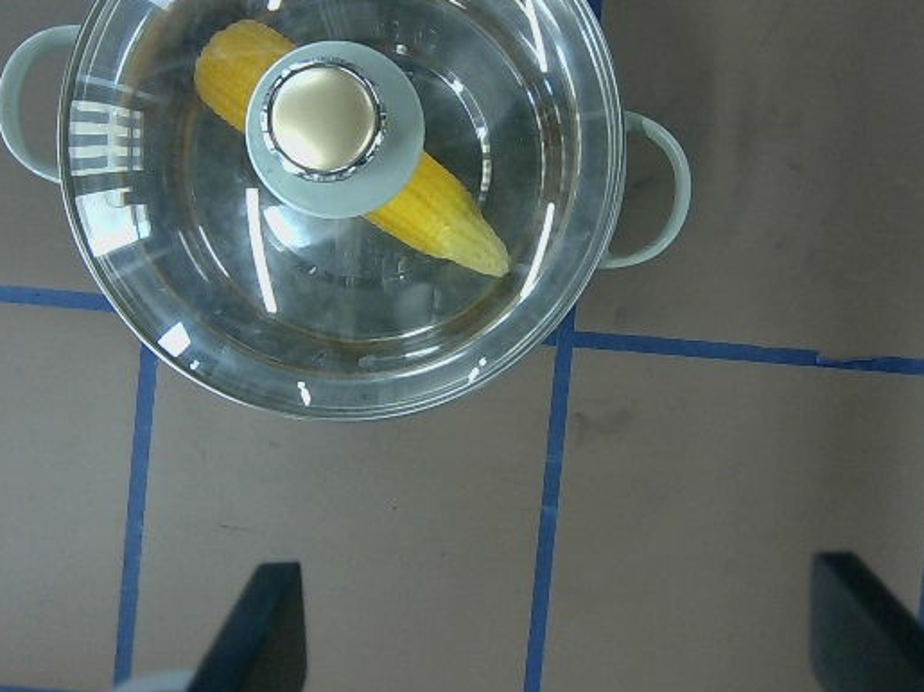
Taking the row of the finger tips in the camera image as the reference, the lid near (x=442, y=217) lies above it.
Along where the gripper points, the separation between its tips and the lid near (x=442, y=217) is 10.0 inches.
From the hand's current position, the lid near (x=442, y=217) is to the left.
